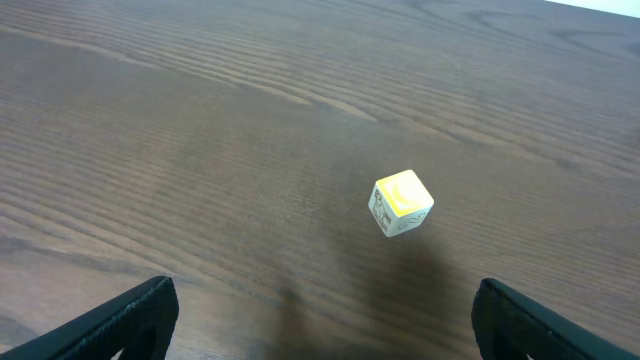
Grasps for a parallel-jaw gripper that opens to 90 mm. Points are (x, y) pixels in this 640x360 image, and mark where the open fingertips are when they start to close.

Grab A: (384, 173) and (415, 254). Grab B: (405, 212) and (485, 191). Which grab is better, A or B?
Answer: A

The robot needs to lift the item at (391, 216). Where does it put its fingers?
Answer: [[372, 179], [419, 247]]

